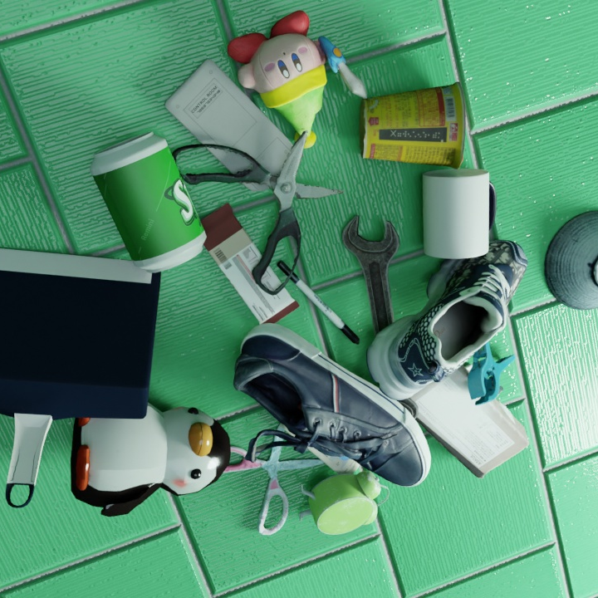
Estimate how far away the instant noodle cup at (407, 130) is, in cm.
88.4
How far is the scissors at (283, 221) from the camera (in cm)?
88.4
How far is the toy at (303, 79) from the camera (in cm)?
85.5
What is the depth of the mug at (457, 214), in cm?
93.5
